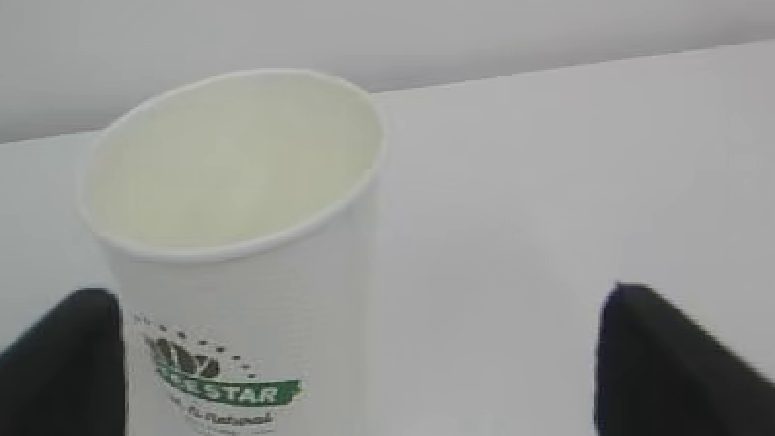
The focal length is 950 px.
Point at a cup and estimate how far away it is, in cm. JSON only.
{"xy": [240, 277], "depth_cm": 23.3}
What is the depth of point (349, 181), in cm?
29.4
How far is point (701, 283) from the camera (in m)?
0.360
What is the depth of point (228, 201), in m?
0.312
